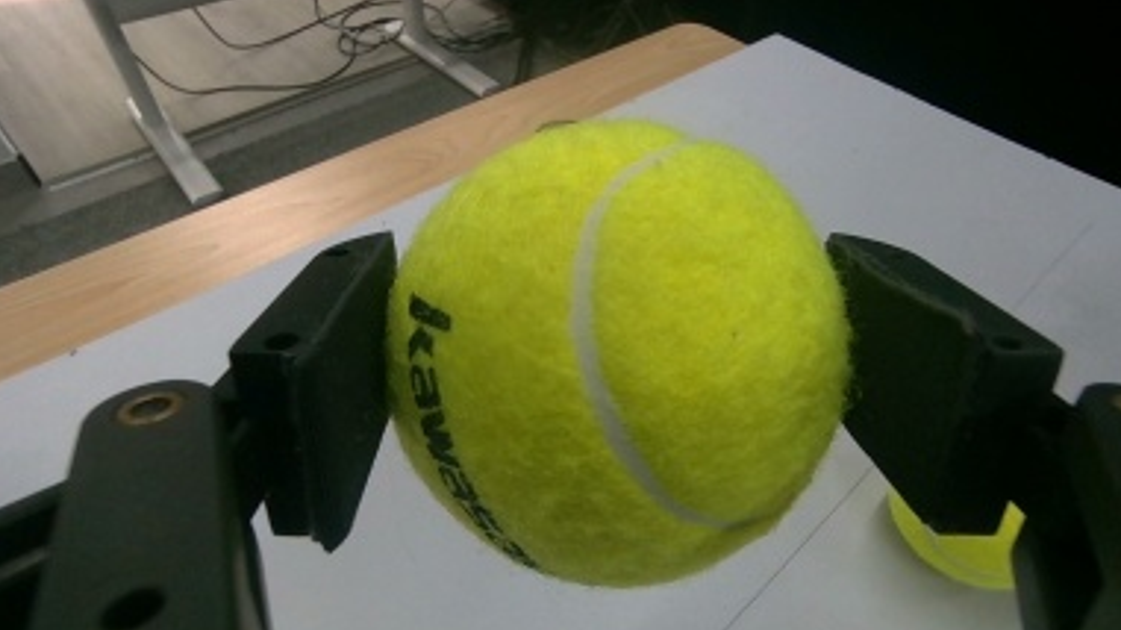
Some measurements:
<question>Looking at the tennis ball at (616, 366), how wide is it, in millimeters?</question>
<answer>I'd put it at 66 millimeters.</answer>
